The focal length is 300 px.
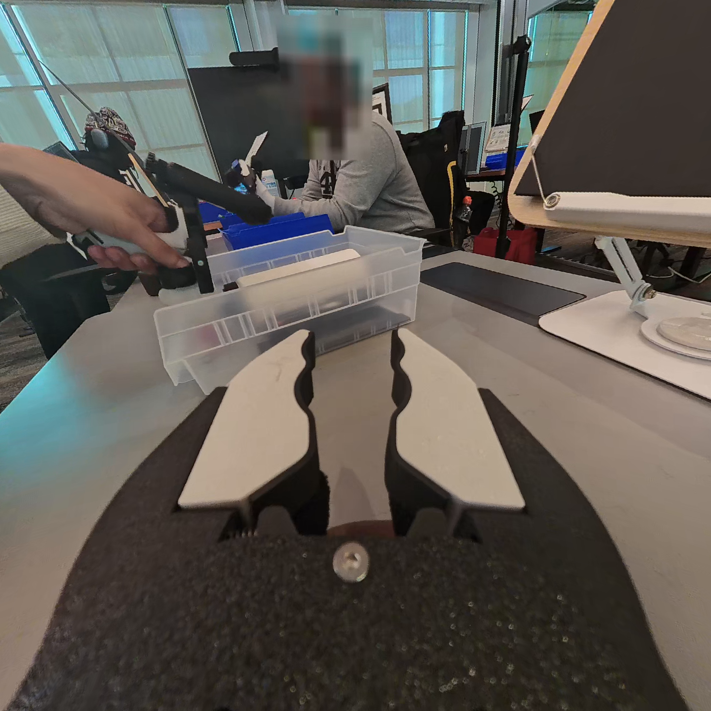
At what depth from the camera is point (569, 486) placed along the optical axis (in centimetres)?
6.5

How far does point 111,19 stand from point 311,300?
5.559 meters

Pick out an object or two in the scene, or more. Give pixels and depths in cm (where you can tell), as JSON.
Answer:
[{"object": "bin", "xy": [288, 319], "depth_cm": 30.9}, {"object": "bottle", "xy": [307, 265]}, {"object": "person", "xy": [357, 192], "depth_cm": 103.9}, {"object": "black mat", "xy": [500, 292], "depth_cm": 43.7}, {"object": "white stand", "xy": [624, 270], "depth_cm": 30.2}]

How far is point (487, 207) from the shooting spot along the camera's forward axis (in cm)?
271.1

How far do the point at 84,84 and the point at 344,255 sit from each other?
535.7cm

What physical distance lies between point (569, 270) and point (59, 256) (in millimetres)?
2920

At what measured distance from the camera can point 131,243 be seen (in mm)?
308

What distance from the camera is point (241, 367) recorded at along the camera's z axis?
31.3cm

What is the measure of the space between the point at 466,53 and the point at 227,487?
7.275 m

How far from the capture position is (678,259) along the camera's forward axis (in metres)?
2.068

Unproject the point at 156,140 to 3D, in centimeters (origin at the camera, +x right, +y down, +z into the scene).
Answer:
(-263.8, -285.0, 396.2)

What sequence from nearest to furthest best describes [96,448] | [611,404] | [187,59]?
[611,404] → [96,448] → [187,59]

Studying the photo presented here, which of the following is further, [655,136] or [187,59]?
[187,59]

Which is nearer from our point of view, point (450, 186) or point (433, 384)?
point (433, 384)

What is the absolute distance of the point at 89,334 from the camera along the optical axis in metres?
0.517

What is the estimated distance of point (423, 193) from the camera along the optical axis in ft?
4.328

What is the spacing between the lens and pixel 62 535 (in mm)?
197

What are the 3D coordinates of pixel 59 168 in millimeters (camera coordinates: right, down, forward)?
(-257, -162, 259)
